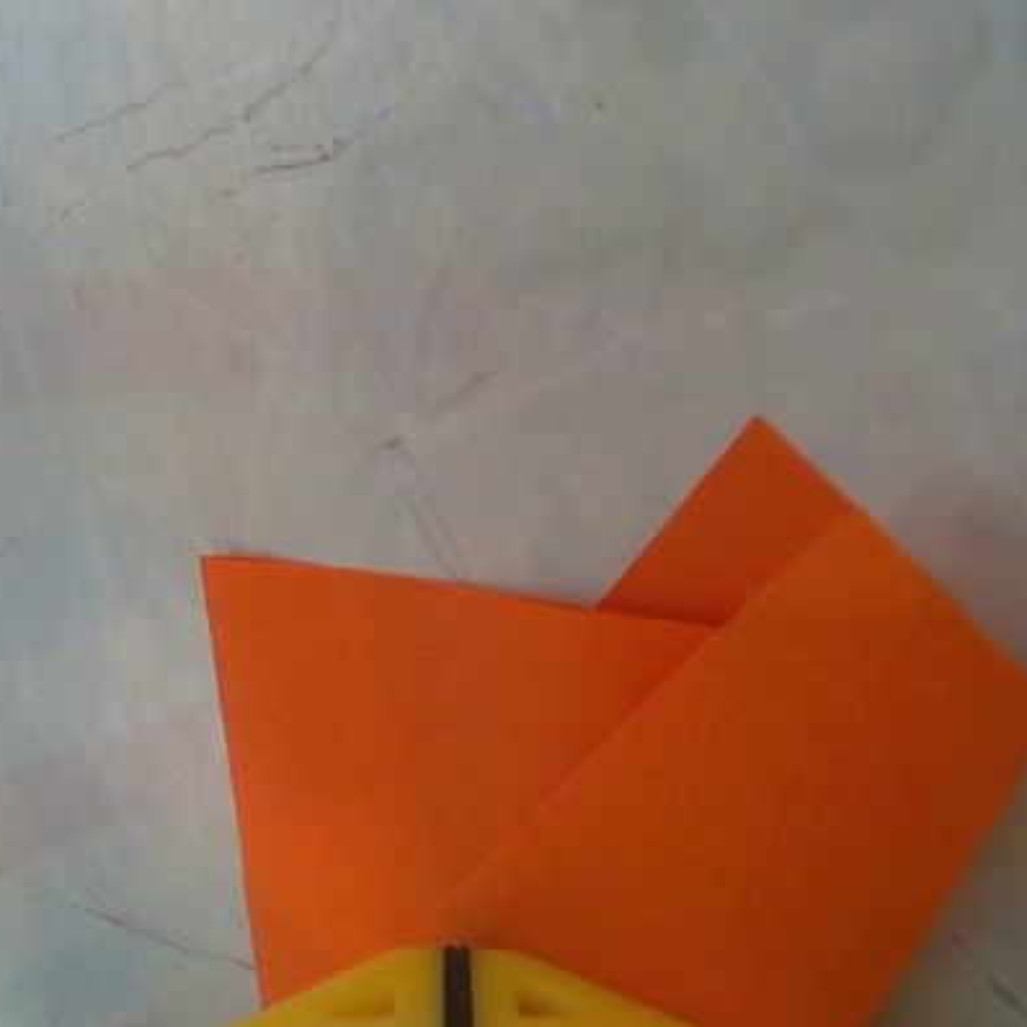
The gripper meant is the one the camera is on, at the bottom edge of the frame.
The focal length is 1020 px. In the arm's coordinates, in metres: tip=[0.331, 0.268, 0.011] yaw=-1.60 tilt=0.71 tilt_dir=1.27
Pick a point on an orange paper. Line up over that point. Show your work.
Orange paper: pixel (718, 806)
Where the gripper would land: (479, 990)
Offset right in the image ≈ 0.024 m
Offset up in the image ≈ 0.029 m
Image right, in the arm's axes = (cos(yaw), sin(yaw)) = (cos(-1.60), sin(-1.60)) = (-0.029, -1.000)
Image up, in the arm's axes = (-sin(yaw), cos(yaw)) = (1.000, -0.029)
Move = offset right × image right + offset up × image up = 0.024 × (-0.029, -1.000) + 0.029 × (1.000, -0.029) = (0.028, -0.025) m
Goal = tip + move = (0.331, 0.268) + (0.028, -0.025) = (0.359, 0.243) m
Distance to move = √(0.028² + (-0.025)²) = 0.038 m
Already lined up (within 0.02 m)? 0.038 ≥ 0.02, so no
